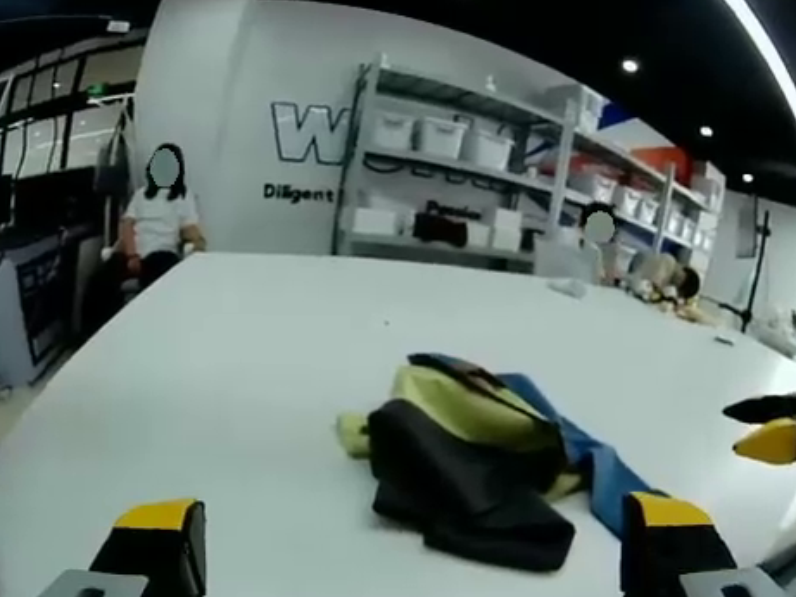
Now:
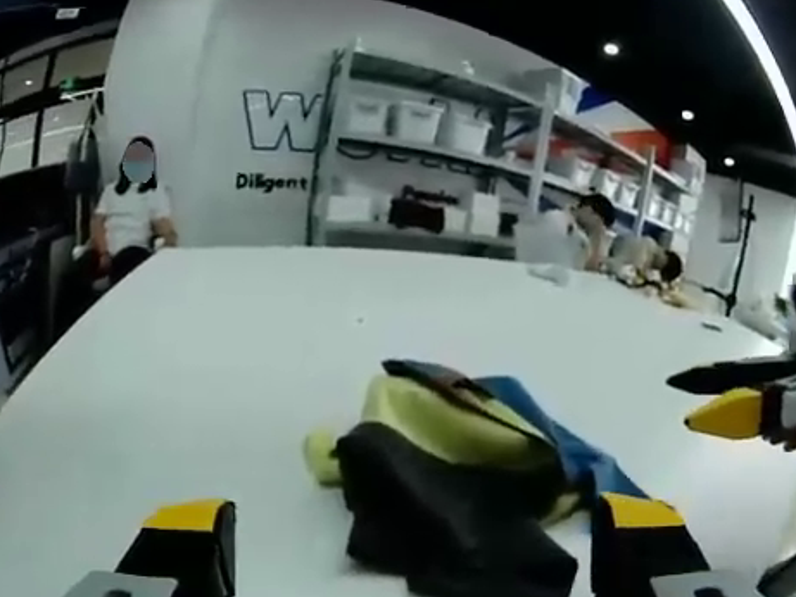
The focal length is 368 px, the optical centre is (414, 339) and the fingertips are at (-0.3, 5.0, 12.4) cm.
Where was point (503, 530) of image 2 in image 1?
[510, 500]
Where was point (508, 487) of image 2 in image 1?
[515, 463]
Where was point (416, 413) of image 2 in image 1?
[438, 396]
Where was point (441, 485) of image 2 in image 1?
[457, 457]
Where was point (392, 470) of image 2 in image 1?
[416, 442]
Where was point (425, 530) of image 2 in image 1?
[442, 493]
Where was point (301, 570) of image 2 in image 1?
[329, 525]
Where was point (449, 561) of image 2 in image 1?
[462, 523]
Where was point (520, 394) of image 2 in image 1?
[530, 388]
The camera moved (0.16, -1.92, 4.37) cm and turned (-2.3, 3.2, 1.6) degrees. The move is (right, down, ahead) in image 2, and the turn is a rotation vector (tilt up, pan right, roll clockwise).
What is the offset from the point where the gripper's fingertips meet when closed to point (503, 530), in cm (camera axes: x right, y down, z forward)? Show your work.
Match in image 1: (510, 500)
Lens distortion: too large to triangulate
Depth ≈ 22.2 cm
Right of the camera ≈ 6.1 cm
Down from the camera ≈ 13.1 cm
From the fingertips = (right, down, depth) − fingertips = (6.1, 13.1, 22.2) − (-0.3, 5.0, 12.4) = (6.4, 8.1, 9.8) cm
Between the fingers? no
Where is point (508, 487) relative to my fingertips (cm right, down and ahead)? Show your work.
Match in image 1: (515, 463)
Lens distortion: small
With the camera's turn undone = (515, 463) rotated by (2.3, -3.2, -1.6) degrees = (495, 443)
Shift in y = 443 − 487 = -44 px
Pixels from centre = 443 − 339 = 104 px
Depth = (focal length × move down − pixels from centre × move ahead) ÷ shift = (368 × (-1.92) − 104 × 4.37) ÷ (-44) = (-706.56 − 454.48) ÷ (-44) = -1161.04 ÷ (-44) = 26.4 cm
Right of the camera ≈ 7.3 cm
Down from the camera ≈ 11.5 cm
From the fingertips = (right, down, depth) − fingertips = (7.3, 11.5, 26.4) − (-0.3, 5.0, 12.4) = (7.6, 6.5, 14.0) cm
Between the fingers? no
